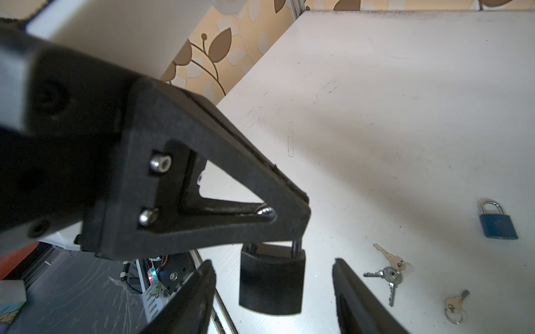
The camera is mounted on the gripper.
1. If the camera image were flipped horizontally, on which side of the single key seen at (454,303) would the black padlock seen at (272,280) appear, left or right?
right
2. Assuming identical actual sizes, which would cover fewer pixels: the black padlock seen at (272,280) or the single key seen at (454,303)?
the single key
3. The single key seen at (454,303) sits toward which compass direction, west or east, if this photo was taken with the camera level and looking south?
west
